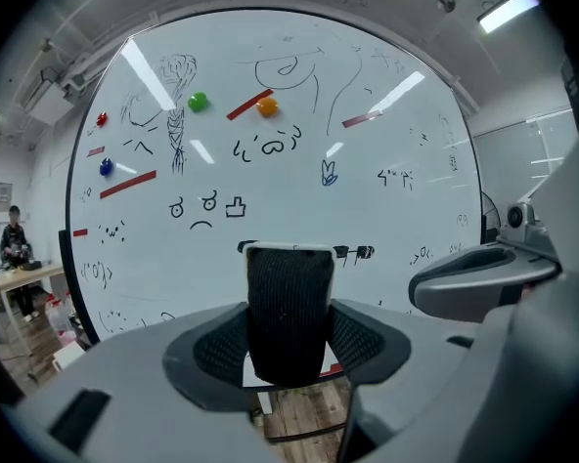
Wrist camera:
[request] What's the depth to the surface at 343,145? A rough figure will do.
[reply] 20 centimetres.
[request] Camera distance of the eraser @ 288,310? A rough figure will do.
[reply] 9 centimetres.
[request] checking depth order, the surface at 345,256 or the surface at 242,306 nearer the camera?
[reply] The surface at 242,306.
[request] How much distance separates the camera from the surface at 198,117? A rough figure will do.
[reply] 16 centimetres.
[request] Between the surface at 309,274 and the surface at 158,313, which is nearer the lens?
[reply] The surface at 309,274.
[request] Tell me how far into the scene the surface at 282,208 sits, measured from the camera. A rough figure will do.
[reply] 19 centimetres.
